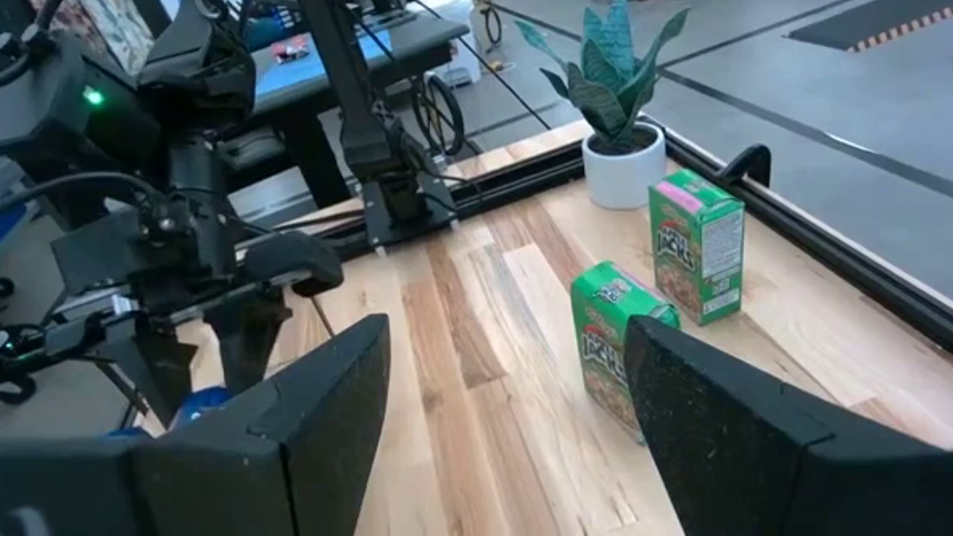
1. how much distance between gripper fingers and the green cereal box at column 697, row 213
14.1 inches
